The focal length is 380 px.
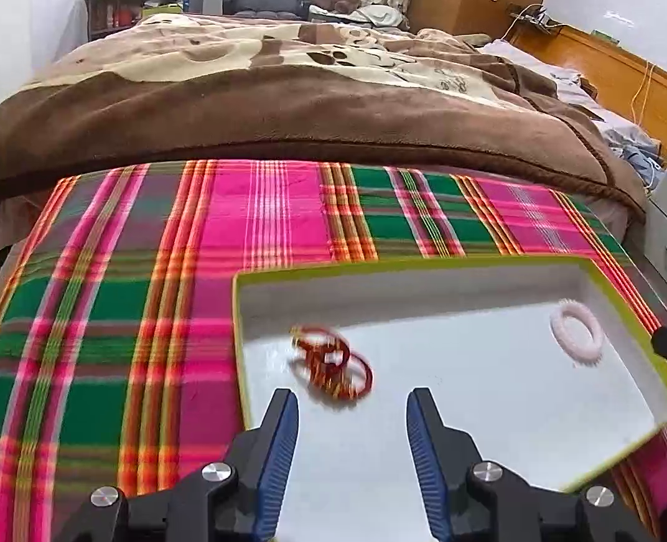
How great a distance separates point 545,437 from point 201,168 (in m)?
0.344

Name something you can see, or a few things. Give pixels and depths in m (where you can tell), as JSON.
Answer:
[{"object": "plaid cloth", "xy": [142, 313], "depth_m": 0.210}, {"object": "pale pink coil bracelet", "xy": [578, 333]}]

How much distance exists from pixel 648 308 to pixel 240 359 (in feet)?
1.250

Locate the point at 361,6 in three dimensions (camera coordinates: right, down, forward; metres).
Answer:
(0.169, -1.888, 2.241)

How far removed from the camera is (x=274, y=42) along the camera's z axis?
0.914 m

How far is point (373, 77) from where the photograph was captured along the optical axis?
0.836 meters

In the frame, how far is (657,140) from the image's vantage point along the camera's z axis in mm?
980

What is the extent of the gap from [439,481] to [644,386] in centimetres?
25.5

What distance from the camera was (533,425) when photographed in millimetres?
187

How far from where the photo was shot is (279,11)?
2.044m

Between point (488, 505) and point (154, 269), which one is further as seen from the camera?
point (154, 269)

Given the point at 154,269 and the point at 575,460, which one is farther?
the point at 154,269

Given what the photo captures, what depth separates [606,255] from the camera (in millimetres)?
342

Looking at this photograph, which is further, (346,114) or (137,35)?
(137,35)

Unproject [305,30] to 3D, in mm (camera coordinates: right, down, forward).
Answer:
(-111, -858, 1168)

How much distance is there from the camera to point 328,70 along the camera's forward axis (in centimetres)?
79.1

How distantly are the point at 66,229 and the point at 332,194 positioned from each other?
226 millimetres

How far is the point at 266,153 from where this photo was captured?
600 mm
